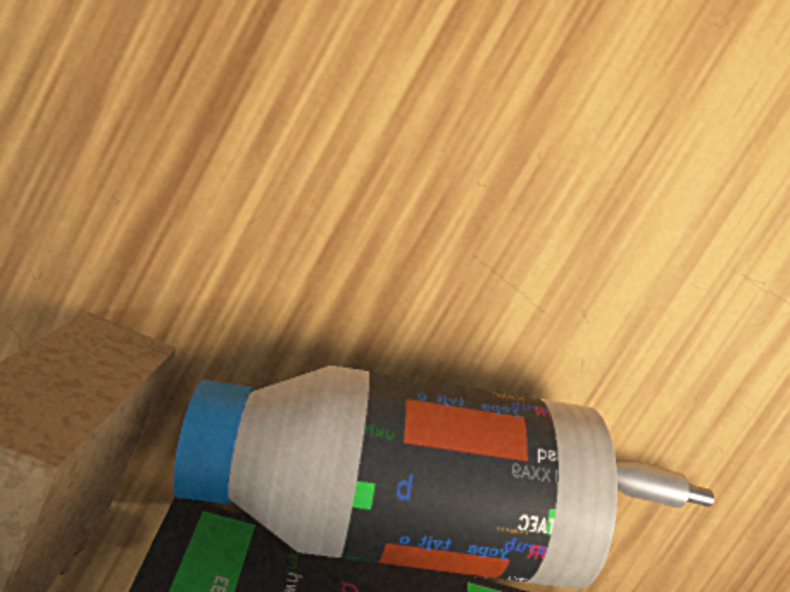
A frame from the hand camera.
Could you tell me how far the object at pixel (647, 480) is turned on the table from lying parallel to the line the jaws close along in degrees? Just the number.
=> 17
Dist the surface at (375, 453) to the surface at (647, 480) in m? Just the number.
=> 0.094
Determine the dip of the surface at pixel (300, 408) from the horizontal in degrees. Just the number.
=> 61
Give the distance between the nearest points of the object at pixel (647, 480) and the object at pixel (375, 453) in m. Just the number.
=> 0.016
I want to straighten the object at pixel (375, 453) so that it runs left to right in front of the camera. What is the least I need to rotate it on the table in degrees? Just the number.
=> 10
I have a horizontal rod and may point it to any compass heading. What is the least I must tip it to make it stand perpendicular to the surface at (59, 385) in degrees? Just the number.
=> 0
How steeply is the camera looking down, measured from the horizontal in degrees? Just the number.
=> 77
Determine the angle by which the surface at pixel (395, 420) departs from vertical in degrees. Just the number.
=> 36
